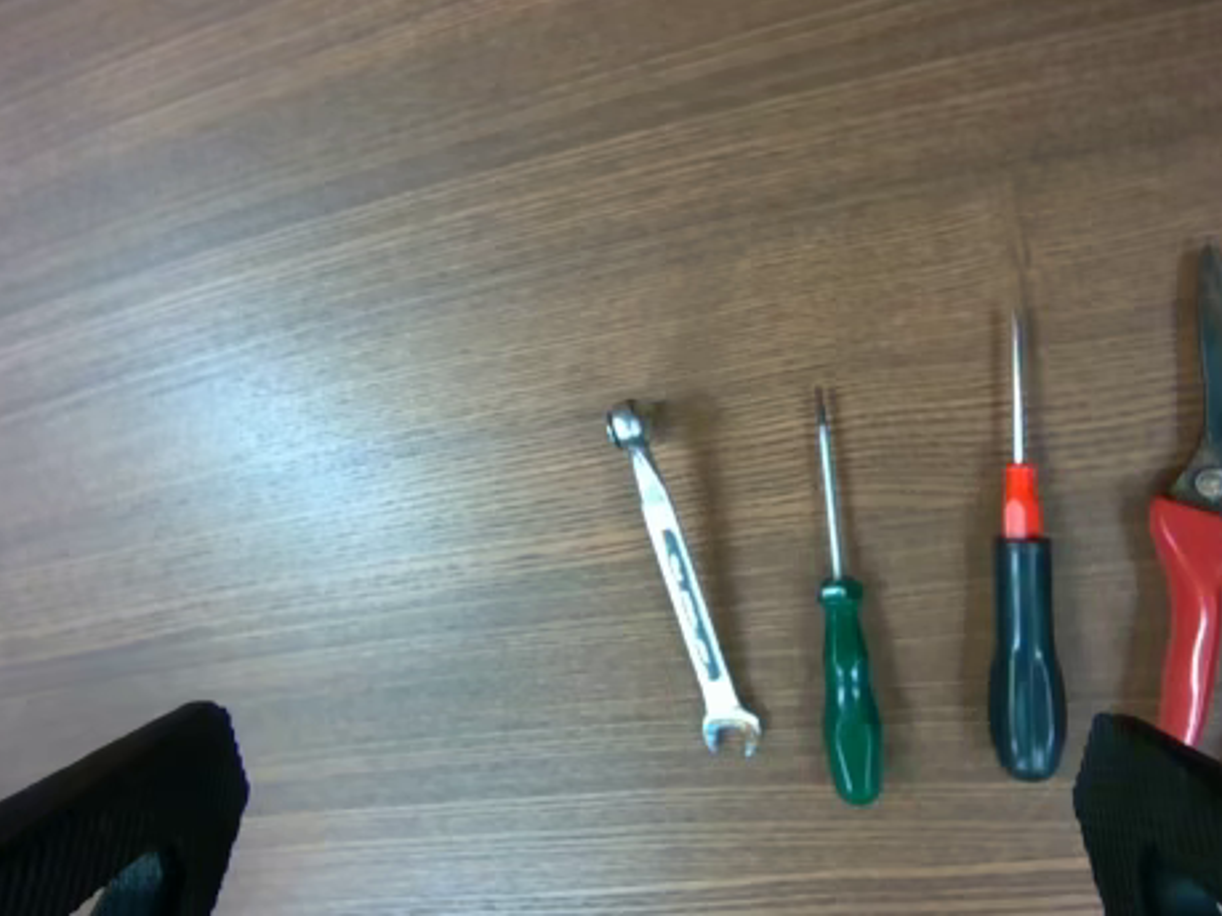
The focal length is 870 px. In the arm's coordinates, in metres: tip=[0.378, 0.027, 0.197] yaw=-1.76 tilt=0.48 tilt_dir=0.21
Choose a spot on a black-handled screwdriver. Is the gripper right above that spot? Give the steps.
Black-handled screwdriver: pixel (1028, 706)
Going straight down, the gripper lands at: (783, 543)
Error right in the picture ≈ 0.076 m
Error up in the picture ≈ -0.046 m
Picture right, in the arm's axes = (cos(yaw), sin(yaw)) = (cos(-1.76), sin(-1.76)) = (-0.188, -0.982)
Picture up, in the arm's axes = (-sin(yaw), cos(yaw)) = (0.982, -0.188)
Move = error right · picture right + error up · picture up = 0.076 · (-0.188, -0.982) + (-0.046) · (0.982, -0.188) = (-0.059, -0.066) m
Goal = tip + move = (0.378, 0.027) + (-0.059, -0.066) = (0.319, -0.039) m
Distance to move = √((-0.059)² + (-0.066)²) = 0.089 m
Lined up (within 0.02 m)? 0.089 ≥ 0.02, so no
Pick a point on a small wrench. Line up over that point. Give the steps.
Small wrench: pixel (626, 432)
Going straight down, the gripper lands at: (783, 543)
Error right in the picture ≈ -0.049 m
Error up in the picture ≈ 0.038 m
Picture right, in the arm's axes = (cos(yaw), sin(yaw)) = (cos(-1.76), sin(-1.76)) = (-0.188, -0.982)
Picture up, in the arm's axes = (-sin(yaw), cos(yaw)) = (0.982, -0.188)
Move = error right · picture right + error up · picture up = -0.049 · (-0.188, -0.982) + 0.038 · (0.982, -0.188) = (0.047, 0.041) m
Goal = tip + move = (0.378, 0.027) + (0.047, 0.041) = (0.425, 0.068) m
Distance to move = √(0.047² + 0.041²) = 0.062 m
Lined up already (within 0.02 m)? 0.062 ≥ 0.02, so no
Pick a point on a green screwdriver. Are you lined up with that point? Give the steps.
Green screwdriver: pixel (853, 706)
Going straight down, the gripper lands at: (783, 543)
Error right in the picture ≈ 0.023 m
Error up in the picture ≈ -0.051 m
Picture right, in the arm's axes = (cos(yaw), sin(yaw)) = (cos(-1.76), sin(-1.76)) = (-0.188, -0.982)
Picture up, in the arm's axes = (-sin(yaw), cos(yaw)) = (0.982, -0.188)
Move = error right · picture right + error up · picture up = 0.023 · (-0.188, -0.982) + (-0.051) · (0.982, -0.188) = (-0.054, -0.013) m
Goal = tip + move = (0.378, 0.027) + (-0.054, -0.013) = (0.324, 0.014) m
Distance to move = √((-0.054)² + (-0.013)²) = 0.056 m
Lined up (within 0.02 m)? 0.056 ≥ 0.02, so no
